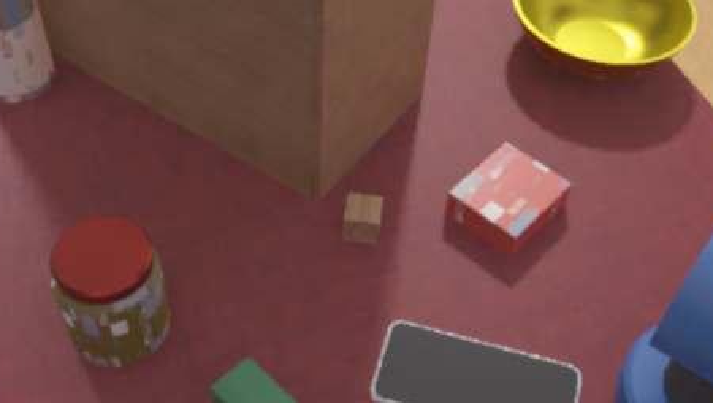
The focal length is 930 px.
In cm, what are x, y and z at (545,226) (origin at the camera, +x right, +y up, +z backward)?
(16.5, -2.1, -81.1)

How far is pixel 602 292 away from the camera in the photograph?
768mm

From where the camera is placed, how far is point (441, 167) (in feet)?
2.789

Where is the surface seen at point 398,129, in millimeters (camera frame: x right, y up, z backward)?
(40, 68, -879)

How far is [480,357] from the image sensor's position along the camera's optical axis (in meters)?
0.714

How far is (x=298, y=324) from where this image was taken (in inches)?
28.93

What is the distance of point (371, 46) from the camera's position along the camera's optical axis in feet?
2.483

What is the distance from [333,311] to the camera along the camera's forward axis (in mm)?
744

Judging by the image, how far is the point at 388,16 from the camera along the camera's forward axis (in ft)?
2.487

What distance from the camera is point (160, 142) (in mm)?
854

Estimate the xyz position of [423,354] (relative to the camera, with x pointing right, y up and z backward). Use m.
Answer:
(0.052, -0.118, -0.713)

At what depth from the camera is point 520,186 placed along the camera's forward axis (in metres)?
0.803
